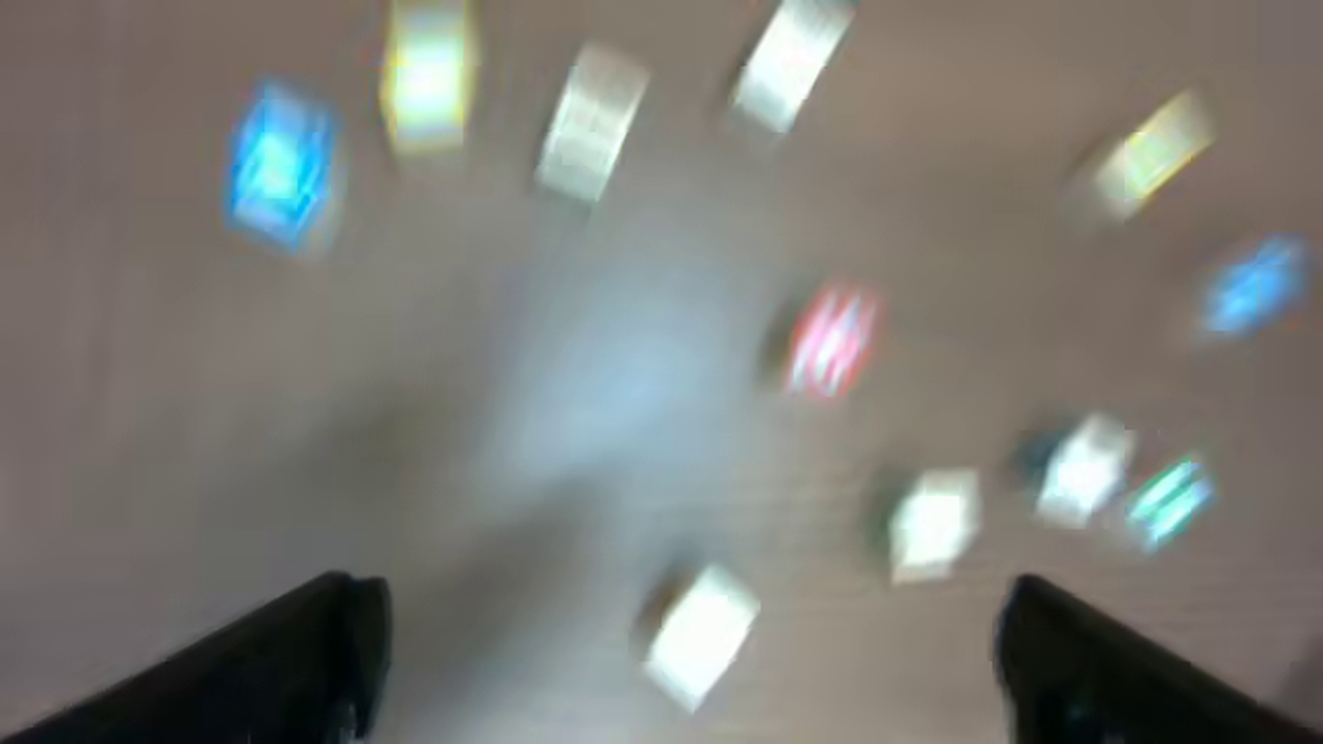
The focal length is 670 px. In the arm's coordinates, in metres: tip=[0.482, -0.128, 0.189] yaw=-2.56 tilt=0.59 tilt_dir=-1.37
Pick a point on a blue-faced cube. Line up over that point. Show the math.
Blue-faced cube: at (286, 131)
Spot straight below the gripper: (546, 490)
Gap right in the image ≈ -0.100 m
Gap up in the image ≈ 0.133 m
Image right, in the arm's axes = (cos(yaw), sin(yaw)) = (cos(-2.56), sin(-2.56)) = (-0.836, -0.549)
Image up, in the arm's axes = (-sin(yaw), cos(yaw)) = (0.549, -0.836)
Move = gap right × image right + gap up × image up = -0.100 × (-0.836, -0.549) + 0.133 × (0.549, -0.836) = (0.157, -0.056) m
New position = tip + move = (0.482, -0.128) + (0.157, -0.056) = (0.639, -0.184) m
Distance to move = √(0.157² + (-0.056)²) = 0.167 m
Lined up before moving (within 0.02 m)? 0.167 ≥ 0.02, so no
